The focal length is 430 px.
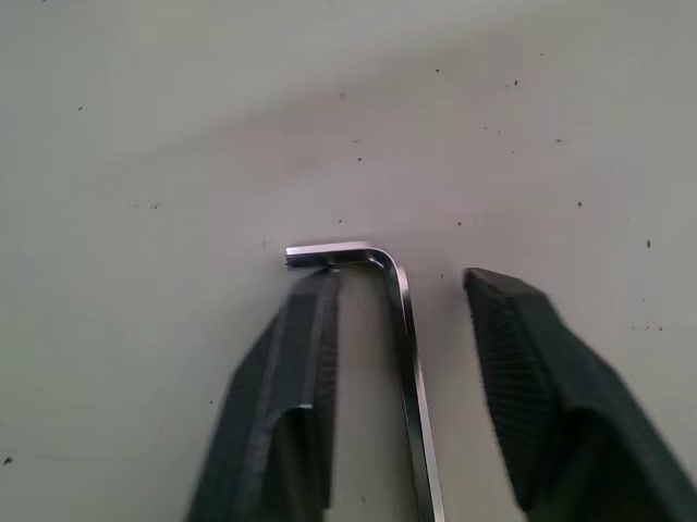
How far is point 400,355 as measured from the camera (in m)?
0.096

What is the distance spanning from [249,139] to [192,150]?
0.048 feet

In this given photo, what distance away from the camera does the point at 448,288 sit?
10.1 cm

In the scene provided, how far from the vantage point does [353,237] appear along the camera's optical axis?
4.09 inches

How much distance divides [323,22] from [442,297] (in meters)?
0.081

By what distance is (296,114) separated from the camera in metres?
0.112

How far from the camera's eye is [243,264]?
102 millimetres

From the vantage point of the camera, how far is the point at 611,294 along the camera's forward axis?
0.103 m

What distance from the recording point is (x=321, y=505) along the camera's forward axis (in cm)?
7.4

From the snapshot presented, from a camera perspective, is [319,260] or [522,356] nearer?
[522,356]

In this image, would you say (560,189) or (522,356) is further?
(560,189)

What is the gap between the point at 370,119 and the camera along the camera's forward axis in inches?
4.42

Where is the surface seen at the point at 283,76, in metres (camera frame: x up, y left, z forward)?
(0.049, 0.016, 0.113)

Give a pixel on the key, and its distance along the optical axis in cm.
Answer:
(405, 327), 9.8 cm

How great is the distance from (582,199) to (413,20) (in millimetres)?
67

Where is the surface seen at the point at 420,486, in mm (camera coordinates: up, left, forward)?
(-47, -16, 89)

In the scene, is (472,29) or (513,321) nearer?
(513,321)

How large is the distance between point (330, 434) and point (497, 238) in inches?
2.40
